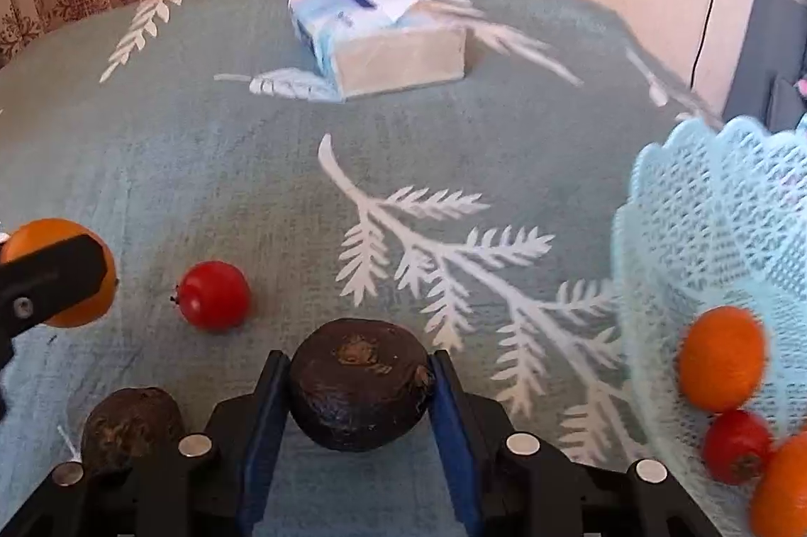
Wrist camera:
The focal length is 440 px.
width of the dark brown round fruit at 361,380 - 3.7 cm
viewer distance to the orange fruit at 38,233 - 11.8 cm
